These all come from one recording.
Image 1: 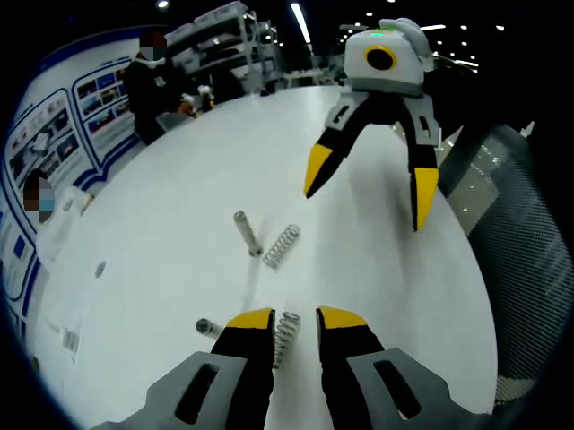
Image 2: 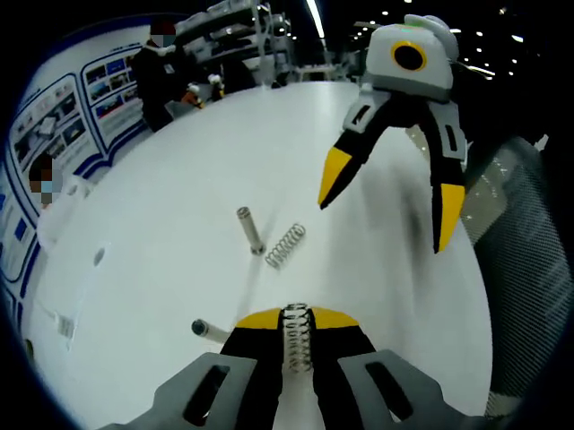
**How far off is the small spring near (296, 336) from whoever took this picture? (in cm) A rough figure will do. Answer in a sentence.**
Relative to the camera, the small spring near (296, 336) sits at a depth of 11 cm.

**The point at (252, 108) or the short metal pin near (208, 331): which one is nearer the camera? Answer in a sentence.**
In this photo, of the point at (252, 108) and the short metal pin near (208, 331), the one closer to the camera is the short metal pin near (208, 331).

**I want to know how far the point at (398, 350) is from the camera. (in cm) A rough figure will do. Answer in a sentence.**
In camera coordinates, the point at (398, 350) has a depth of 11 cm.

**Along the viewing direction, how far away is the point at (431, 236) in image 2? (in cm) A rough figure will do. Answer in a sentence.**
Along the camera's viewing axis, the point at (431, 236) in image 2 is 18 cm out.

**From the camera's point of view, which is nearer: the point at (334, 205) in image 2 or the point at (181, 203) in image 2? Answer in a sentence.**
Out of the point at (334, 205) in image 2 and the point at (181, 203) in image 2, closest to the camera is the point at (334, 205) in image 2.

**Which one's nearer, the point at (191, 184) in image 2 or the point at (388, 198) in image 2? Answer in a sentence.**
Between the point at (388, 198) in image 2 and the point at (191, 184) in image 2, the nearer to the camera turns out to be the point at (388, 198) in image 2.

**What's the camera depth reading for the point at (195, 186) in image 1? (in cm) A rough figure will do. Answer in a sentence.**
Seen from the camera, the point at (195, 186) in image 1 lies at a depth of 34 cm.

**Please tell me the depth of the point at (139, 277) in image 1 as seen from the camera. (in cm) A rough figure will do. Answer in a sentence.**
The camera is separated from the point at (139, 277) in image 1 by 20 cm.

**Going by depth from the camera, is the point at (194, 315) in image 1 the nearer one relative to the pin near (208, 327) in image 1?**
No

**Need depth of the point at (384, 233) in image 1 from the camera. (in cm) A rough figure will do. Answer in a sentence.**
Seen from the camera, the point at (384, 233) in image 1 lies at a depth of 20 cm.

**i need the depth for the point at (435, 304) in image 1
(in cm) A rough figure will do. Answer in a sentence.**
Measured from the camera, the point at (435, 304) in image 1 is 13 cm away.

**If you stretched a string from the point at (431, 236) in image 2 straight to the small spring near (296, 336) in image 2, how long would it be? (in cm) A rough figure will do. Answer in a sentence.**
The Euclidean distance from the point at (431, 236) in image 2 to the small spring near (296, 336) in image 2 measures 19 cm.

